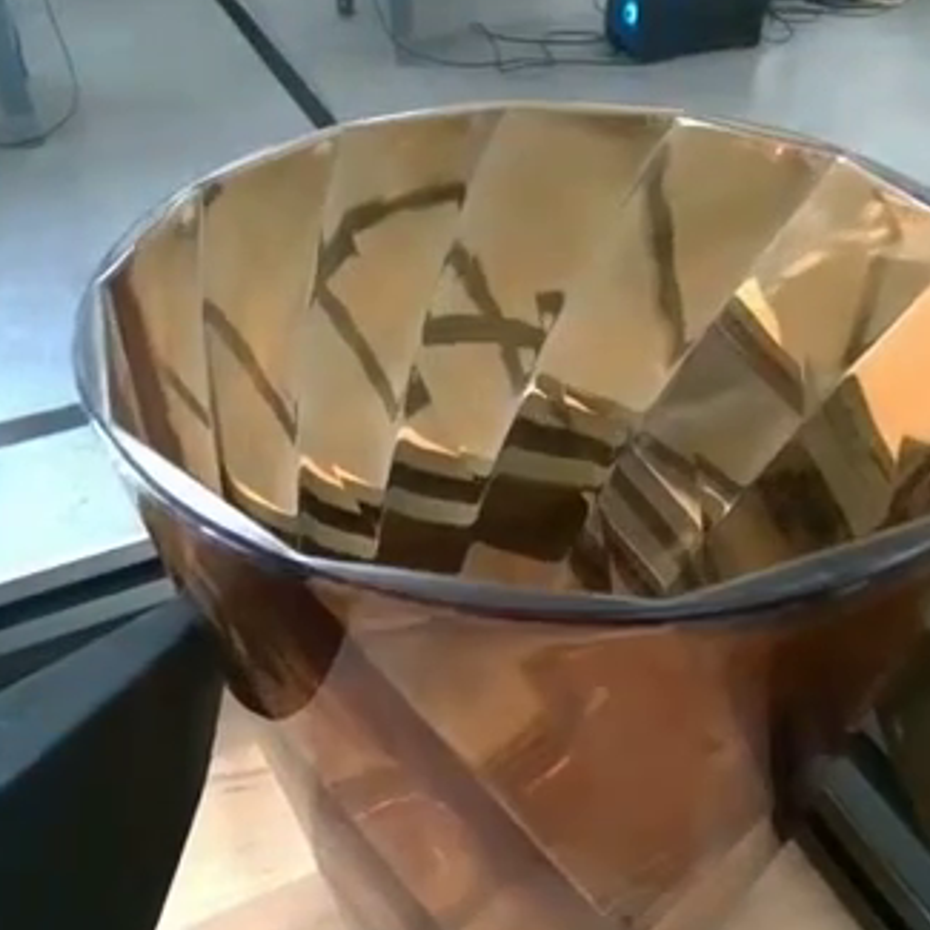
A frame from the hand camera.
### up or down in the cam view to aim at the amber faceted cup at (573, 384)
Up.

### Estimate how far the amber faceted cup sits to the left or right of the gripper tips. (in mm)
Right by 6 millimetres.

### What forward advance puts the fingertips level with the amber faceted cup in mm?
53 millimetres.

